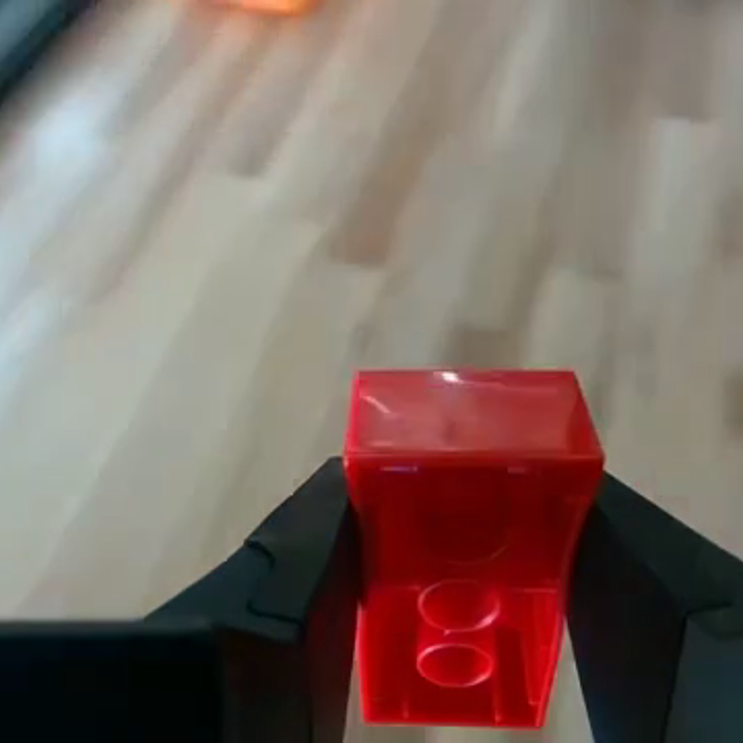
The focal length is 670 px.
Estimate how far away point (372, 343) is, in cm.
34.2
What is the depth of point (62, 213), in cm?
38.6
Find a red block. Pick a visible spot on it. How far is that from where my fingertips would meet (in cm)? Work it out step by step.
Where the fingertips would meet: pixel (458, 494), depth ≈ 11.0 cm
Red block: pixel (471, 442), depth ≈ 8.7 cm
Forward = object depth − fingertip depth = 8.7 − 11.0 = -2.3 cm
Right of the fingertips ≈ 0.0 cm
Down from the fingertips ≈ -1.1 cm
Straight-line distance = √(forward² + right² + down²) = √((-2.3)² + 0.0² + (-1.1)²) = 2.5 cm
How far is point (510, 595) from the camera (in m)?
0.095
